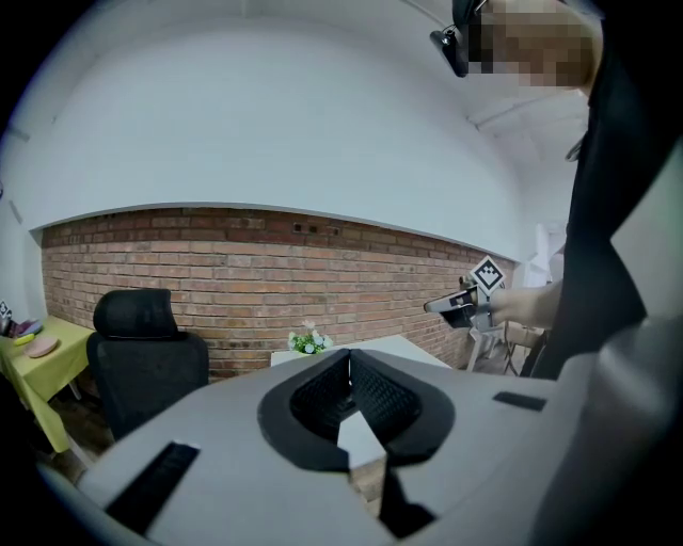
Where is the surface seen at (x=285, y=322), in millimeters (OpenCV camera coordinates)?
(-299, 257, 766)

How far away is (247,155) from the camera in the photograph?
0.498 metres

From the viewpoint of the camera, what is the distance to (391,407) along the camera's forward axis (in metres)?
0.064

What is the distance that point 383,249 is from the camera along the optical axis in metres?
0.935

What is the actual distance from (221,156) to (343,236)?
0.665 metres

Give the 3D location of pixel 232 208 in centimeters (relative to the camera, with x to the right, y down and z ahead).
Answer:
(-51.7, -29.4, 62.4)

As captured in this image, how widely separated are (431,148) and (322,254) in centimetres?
101.2

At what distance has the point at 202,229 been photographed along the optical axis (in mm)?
583

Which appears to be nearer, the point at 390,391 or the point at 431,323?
the point at 390,391

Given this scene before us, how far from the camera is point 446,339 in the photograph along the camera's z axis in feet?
4.257

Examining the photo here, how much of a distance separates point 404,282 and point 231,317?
1.020 meters

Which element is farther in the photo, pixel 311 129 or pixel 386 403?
pixel 311 129

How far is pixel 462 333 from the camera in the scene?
140.6cm

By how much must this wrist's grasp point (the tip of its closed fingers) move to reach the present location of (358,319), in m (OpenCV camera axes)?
(0.071, 0.225, 0.808)

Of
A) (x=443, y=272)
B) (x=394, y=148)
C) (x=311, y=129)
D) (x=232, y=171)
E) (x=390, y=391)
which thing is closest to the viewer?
(x=390, y=391)

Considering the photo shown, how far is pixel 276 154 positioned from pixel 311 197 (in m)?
0.238

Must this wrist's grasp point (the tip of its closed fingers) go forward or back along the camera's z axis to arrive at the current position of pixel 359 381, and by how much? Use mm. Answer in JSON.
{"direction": "back", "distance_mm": 19}

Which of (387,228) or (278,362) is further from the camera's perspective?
(387,228)

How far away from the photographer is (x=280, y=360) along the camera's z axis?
68.0cm

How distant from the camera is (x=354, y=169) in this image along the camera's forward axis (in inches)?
26.33

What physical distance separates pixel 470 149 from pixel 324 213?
1559mm

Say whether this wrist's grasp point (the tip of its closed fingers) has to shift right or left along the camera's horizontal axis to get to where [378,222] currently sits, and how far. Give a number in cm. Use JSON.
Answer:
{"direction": "right", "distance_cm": 15.7}

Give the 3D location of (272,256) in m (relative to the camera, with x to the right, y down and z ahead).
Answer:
(-0.339, -0.074, 0.719)

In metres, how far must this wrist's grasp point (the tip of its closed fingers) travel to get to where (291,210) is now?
0.641

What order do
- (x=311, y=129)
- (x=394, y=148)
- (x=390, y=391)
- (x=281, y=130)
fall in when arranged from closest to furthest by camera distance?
1. (x=390, y=391)
2. (x=281, y=130)
3. (x=311, y=129)
4. (x=394, y=148)

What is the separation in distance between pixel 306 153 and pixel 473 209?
1309mm

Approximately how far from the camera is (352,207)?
0.686 metres
